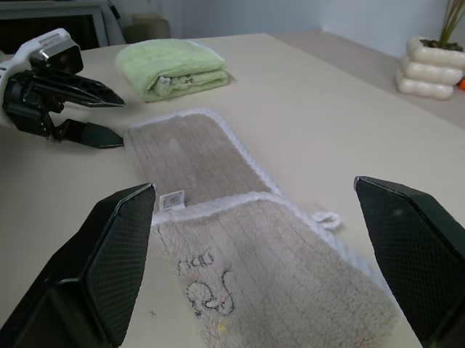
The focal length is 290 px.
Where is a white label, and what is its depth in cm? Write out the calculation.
Pixel: (171, 201)
Endpoints: (159, 201), (184, 199)
Size in pixels = √((184 − 159)² + (201 − 199)²) = 25 px
Physical size ≈ 2.3 cm
Depth = focal length × physical size / size in pixels = 290 × 2.3 / 25 = 26.7 cm
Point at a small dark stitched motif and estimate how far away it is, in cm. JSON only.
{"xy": [207, 293], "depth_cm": 20.5}
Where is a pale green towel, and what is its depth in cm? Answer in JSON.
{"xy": [176, 67], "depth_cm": 42.8}
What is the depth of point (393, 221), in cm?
7.9
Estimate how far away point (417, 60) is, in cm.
47.7
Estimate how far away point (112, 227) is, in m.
0.067
